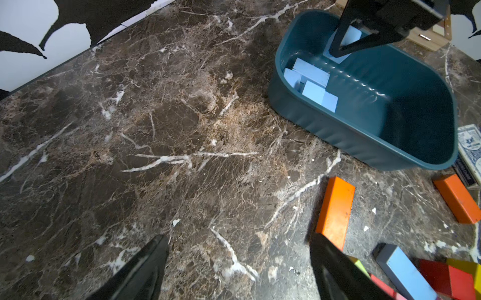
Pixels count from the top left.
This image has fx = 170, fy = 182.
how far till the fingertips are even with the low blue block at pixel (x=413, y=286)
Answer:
Approx. 4.2 cm.
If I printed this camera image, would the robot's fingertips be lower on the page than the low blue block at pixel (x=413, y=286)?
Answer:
No.
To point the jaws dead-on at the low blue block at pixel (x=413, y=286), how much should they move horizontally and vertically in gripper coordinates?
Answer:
The sideways and vertical offset from the gripper's axis to the low blue block at pixel (x=413, y=286) is 20.5 cm right and 13.7 cm down.
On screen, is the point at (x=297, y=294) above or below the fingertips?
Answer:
In the shot, the point at (x=297, y=294) is below the fingertips.
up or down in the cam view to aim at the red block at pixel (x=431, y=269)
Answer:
Shift down, then it points at the red block at pixel (x=431, y=269).
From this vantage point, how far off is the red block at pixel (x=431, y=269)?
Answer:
It's 20.6 cm away.
